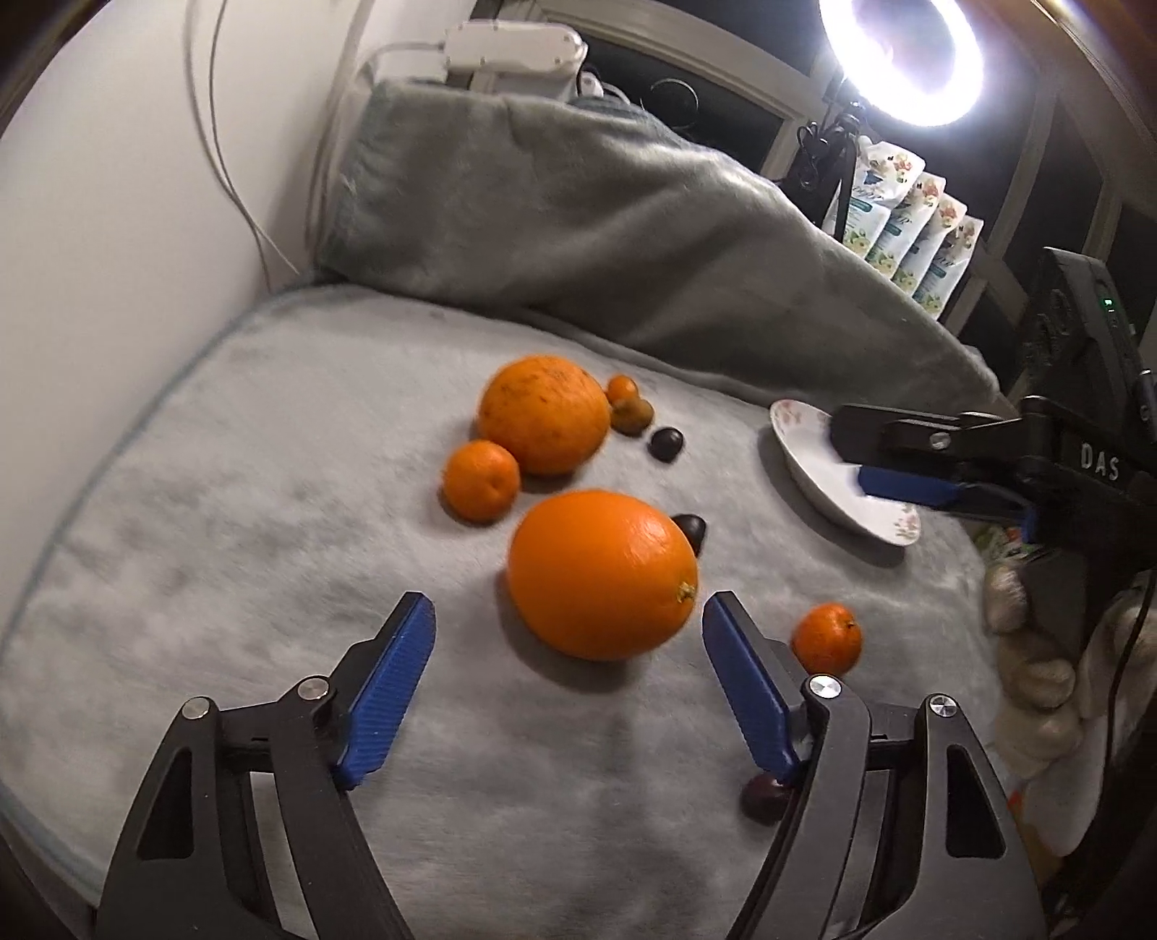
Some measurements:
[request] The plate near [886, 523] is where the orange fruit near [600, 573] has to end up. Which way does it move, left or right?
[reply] Right
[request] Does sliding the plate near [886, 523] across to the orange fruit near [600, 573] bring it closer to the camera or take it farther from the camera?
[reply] Closer
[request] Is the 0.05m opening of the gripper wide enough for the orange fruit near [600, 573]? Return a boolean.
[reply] False
